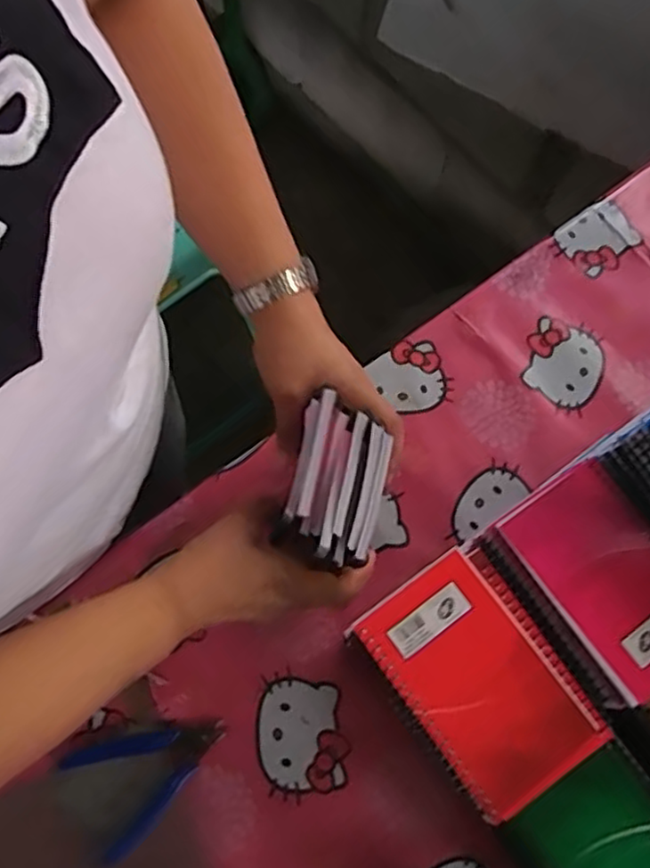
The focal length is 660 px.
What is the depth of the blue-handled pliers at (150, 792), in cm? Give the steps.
Opposite edges: (76, 820), (219, 724)
Physical size across the line of sight ≈ 13.2 cm
Apparent size = √((219 − 76)² + (820 − 724)²) = 172 px
Distance from the camera = focal length × physical size / apparent size = 660 × 13.2 / 172 = 50.7 cm
